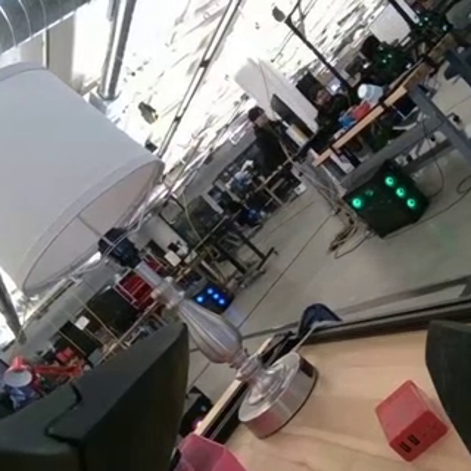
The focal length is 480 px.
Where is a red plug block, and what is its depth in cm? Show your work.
Position in the image: (412, 427)
Endpoints: (389, 397), (429, 446)
Size in pixels = sqrt((429 - 389)^2 + (446 - 397)^2) = 63 px
Physical size: about 5.4 cm
Depth = focal length * physical size / size in pixels = 480 * 5.4 / 63 = 41.1 cm
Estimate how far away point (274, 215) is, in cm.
527.2
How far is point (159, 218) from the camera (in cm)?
497.4
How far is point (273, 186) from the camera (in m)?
5.159
